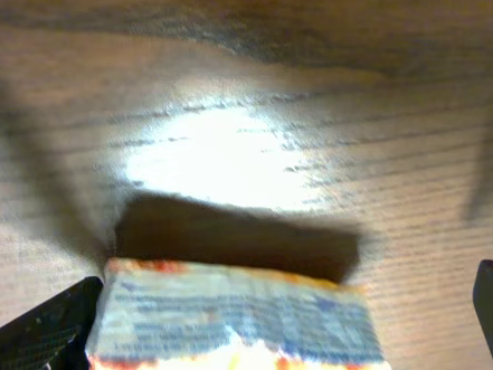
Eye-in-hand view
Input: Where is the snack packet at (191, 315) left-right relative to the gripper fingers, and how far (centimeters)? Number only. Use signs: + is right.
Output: -2.1
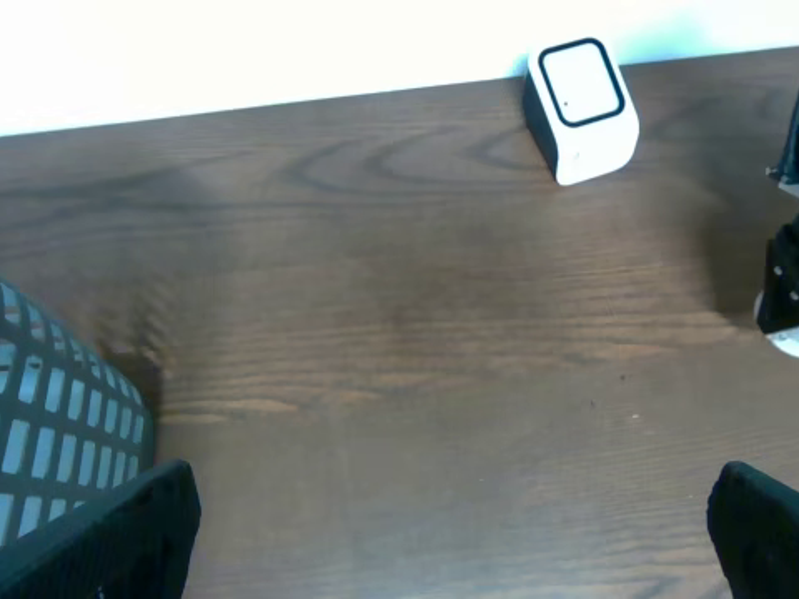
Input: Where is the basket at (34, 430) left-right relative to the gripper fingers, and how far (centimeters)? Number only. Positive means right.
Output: -22.4
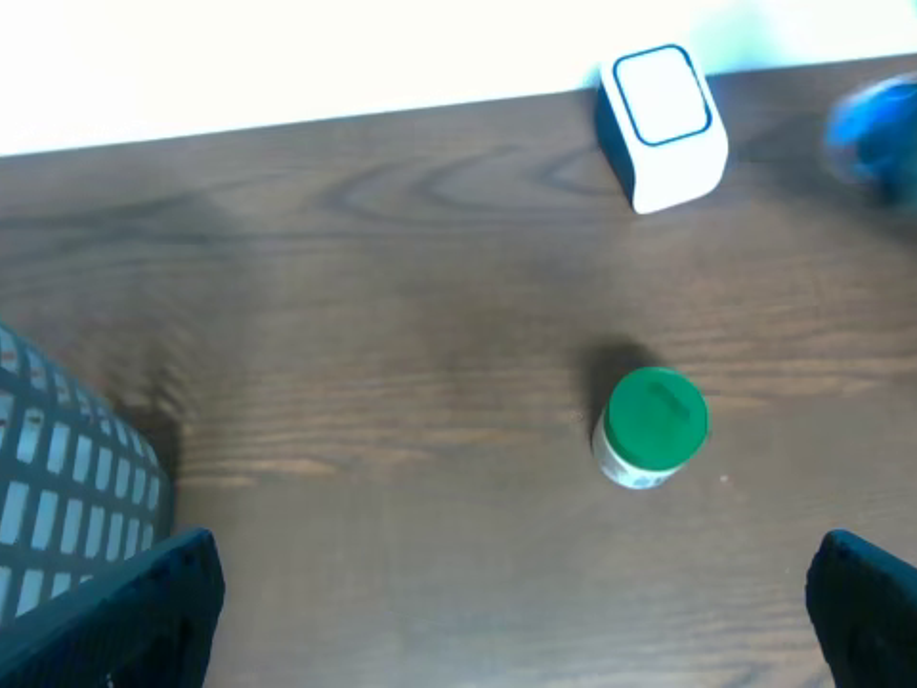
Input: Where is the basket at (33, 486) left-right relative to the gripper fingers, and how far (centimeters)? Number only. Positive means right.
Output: -22.4
